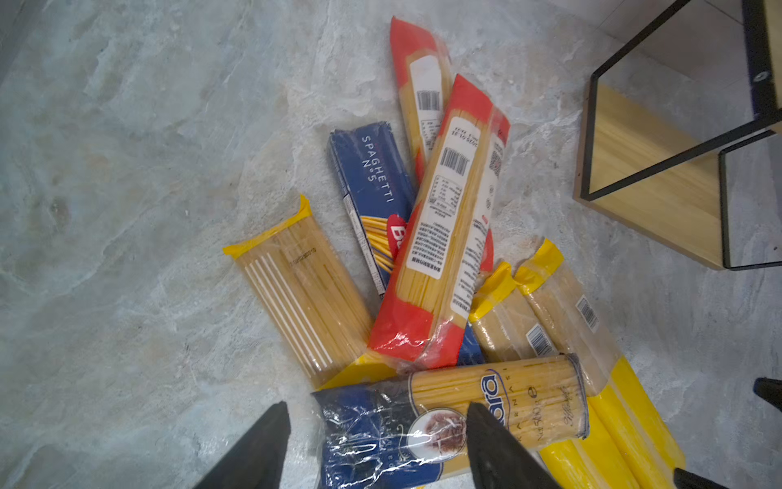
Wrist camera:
Exercise: find the lateral displacement from the fingertips to the red-ended pack near (x=425, y=309). Answer: About 3.9 cm right.
From where this photo was taken, how far away is the red-ended pack near (x=425, y=309)? Answer: Maybe 24.3 cm.
